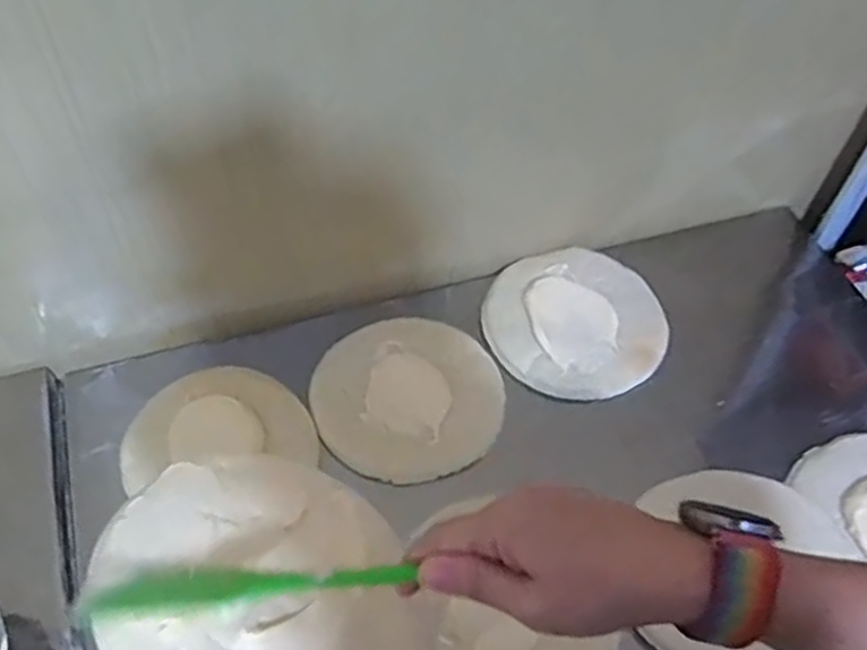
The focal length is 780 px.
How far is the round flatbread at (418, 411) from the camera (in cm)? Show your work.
Edges: (308, 400), (506, 400)
Physical size ≈ 21.1 cm
Size in the image = 506 - 308 = 198 px
Depth = focal length * physical size / size in the image = 780 * 21.1 / 198 = 83.1 cm
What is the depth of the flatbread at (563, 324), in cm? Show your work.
Edges: (480, 324), (669, 324)
Physical size ≈ 20.8 cm
Size in the image = 669 - 480 = 189 px
Depth = focal length * physical size / size in the image = 780 * 20.8 / 189 = 85.8 cm
